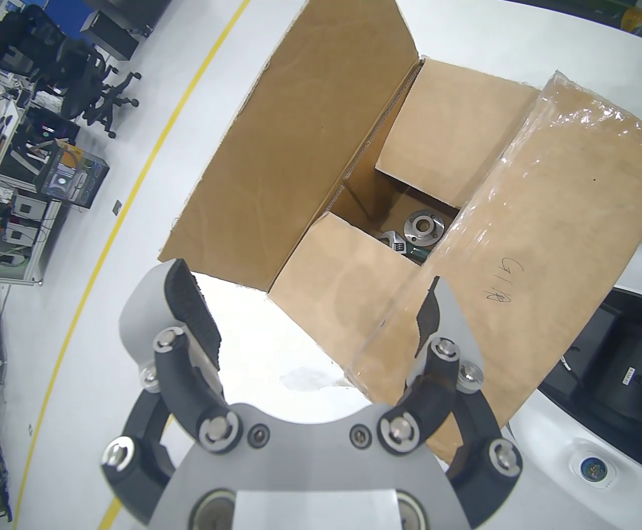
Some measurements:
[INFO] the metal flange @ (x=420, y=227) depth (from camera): 13.8 inches
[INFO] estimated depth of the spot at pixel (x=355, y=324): 9.0 inches
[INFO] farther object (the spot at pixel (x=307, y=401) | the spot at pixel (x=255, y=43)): the spot at pixel (x=255, y=43)
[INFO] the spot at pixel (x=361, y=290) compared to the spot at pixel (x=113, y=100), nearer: the spot at pixel (x=361, y=290)
